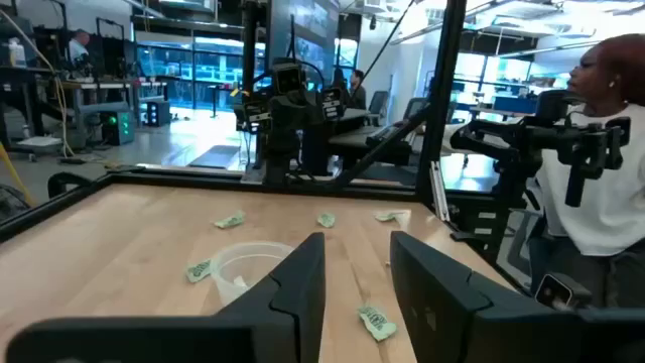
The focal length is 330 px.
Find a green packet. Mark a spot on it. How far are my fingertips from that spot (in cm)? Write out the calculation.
Where the fingertips would meet: at (355, 241), depth: about 11.0 cm
Green packet: at (381, 328), depth: about 35.6 cm
Ahead = object depth - fingertip depth = 35.6 - 11.0 = 24.6 cm
Right of the fingertips: about 5.1 cm
Down from the fingertips: about 13.8 cm
Straight-line distance = sqrt(ahead^2 + right^2 + down^2) = sqrt(24.6^2 + 5.1^2 + 13.8^2) = 28.7 cm
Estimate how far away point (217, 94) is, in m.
4.78
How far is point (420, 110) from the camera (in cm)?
76.2
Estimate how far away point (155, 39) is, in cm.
463.5
